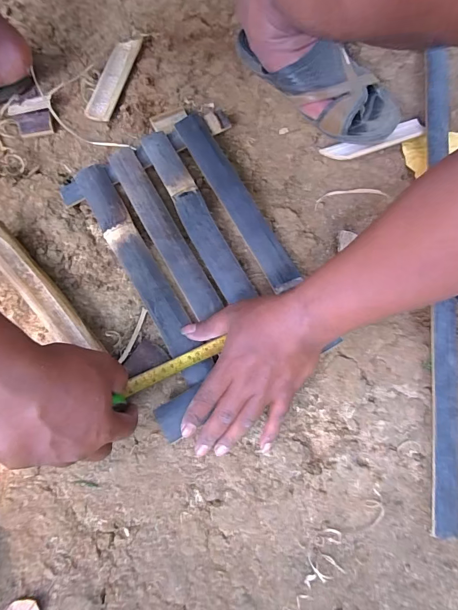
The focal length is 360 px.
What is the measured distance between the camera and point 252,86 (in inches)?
20.77

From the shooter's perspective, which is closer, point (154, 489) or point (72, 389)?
point (72, 389)

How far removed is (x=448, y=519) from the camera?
34.5 cm

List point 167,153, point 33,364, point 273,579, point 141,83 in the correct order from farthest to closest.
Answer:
point 141,83 > point 167,153 > point 273,579 > point 33,364

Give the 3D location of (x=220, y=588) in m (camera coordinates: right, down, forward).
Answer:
(-0.008, 0.271, 0.344)

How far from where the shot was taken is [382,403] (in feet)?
1.272

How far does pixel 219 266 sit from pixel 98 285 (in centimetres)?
14.7

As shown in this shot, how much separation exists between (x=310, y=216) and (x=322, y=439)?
271 mm

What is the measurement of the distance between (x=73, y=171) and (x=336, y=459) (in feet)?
1.580

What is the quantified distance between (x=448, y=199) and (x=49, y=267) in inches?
16.11

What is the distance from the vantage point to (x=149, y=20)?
0.558 meters

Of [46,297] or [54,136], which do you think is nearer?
[46,297]

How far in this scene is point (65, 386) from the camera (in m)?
0.261

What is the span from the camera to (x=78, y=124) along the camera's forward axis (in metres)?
0.508

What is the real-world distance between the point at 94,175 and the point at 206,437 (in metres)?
0.341

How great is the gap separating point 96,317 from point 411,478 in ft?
1.253

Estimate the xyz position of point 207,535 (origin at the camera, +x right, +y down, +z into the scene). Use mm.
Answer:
(-21, 228, 357)

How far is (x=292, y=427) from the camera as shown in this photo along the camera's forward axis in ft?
1.259

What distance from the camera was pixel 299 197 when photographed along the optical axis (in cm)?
47.4

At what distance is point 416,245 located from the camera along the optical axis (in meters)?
0.233

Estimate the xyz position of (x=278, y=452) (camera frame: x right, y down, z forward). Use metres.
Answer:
(0.051, 0.154, 0.377)

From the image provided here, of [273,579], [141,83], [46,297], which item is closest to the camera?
[273,579]

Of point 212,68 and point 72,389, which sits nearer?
point 72,389
